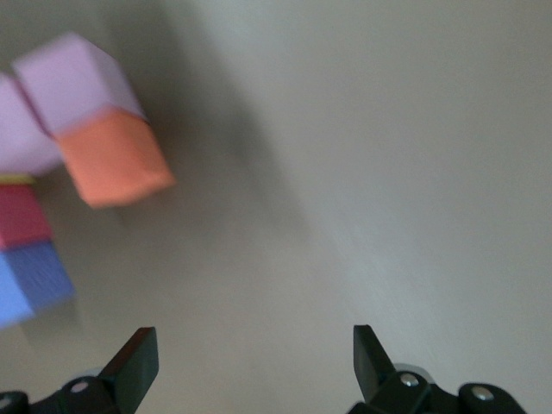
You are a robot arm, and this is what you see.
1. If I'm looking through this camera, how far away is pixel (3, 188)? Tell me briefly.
Somewhere near 310 millimeters.
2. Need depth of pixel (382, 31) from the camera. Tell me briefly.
Roughly 309 millimeters.
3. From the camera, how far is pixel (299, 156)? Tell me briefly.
Looks like 322 millimeters.
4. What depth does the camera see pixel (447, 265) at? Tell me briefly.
The depth is 326 millimeters.
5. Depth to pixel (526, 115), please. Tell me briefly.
It's about 310 millimeters away.
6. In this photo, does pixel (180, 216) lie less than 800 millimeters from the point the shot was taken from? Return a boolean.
true
